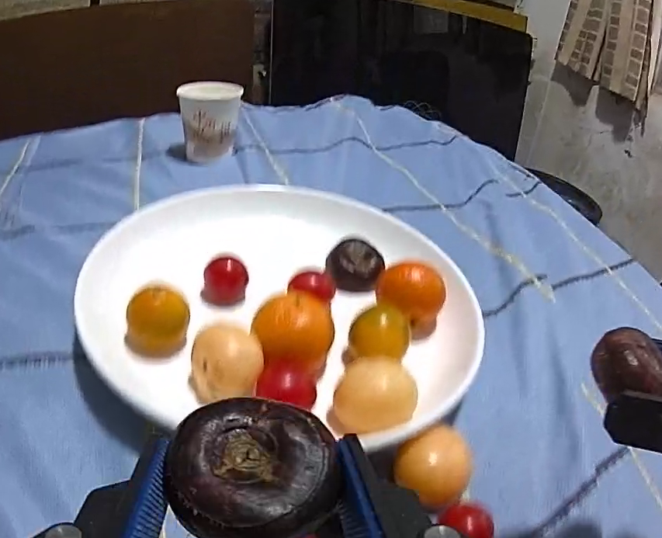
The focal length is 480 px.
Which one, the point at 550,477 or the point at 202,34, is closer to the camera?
the point at 550,477

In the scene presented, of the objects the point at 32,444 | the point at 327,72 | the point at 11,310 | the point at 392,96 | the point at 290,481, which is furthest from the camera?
the point at 392,96

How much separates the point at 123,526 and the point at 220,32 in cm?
137.9

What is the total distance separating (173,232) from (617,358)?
0.30 meters

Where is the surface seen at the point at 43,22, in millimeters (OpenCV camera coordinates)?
(-726, -702, 994)

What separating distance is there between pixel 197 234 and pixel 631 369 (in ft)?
1.00

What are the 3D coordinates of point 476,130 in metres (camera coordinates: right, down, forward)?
(0.545, -0.511, 1.655)

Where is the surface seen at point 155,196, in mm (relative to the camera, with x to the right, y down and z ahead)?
(-168, -75, 441)

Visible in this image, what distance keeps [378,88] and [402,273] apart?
125.6 cm

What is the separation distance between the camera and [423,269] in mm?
303

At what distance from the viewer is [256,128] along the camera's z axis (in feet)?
2.03

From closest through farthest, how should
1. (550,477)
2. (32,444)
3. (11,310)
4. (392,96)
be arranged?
(32,444)
(550,477)
(11,310)
(392,96)

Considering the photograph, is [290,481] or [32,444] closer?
[290,481]

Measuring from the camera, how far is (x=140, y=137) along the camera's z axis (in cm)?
56.2

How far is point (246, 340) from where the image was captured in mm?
233

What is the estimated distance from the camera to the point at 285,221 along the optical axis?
389 mm

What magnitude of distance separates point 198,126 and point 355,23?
1000mm

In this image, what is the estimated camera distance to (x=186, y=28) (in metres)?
1.17

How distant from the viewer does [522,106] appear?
5.536ft

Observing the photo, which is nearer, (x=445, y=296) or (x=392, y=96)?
(x=445, y=296)

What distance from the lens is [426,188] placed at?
54.3 cm

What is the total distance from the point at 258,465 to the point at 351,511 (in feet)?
0.08

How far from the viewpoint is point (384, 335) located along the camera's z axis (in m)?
0.26
